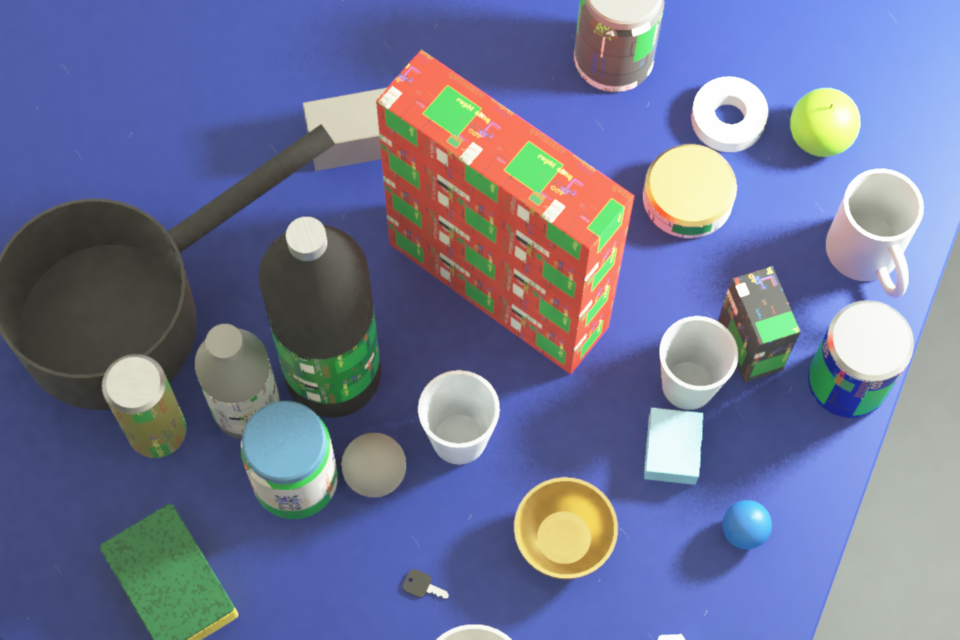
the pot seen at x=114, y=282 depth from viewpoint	5.7 feet
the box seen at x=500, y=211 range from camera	5.0 feet
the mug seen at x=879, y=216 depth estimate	5.8 feet
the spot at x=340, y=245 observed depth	4.9 feet
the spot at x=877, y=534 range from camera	8.5 feet
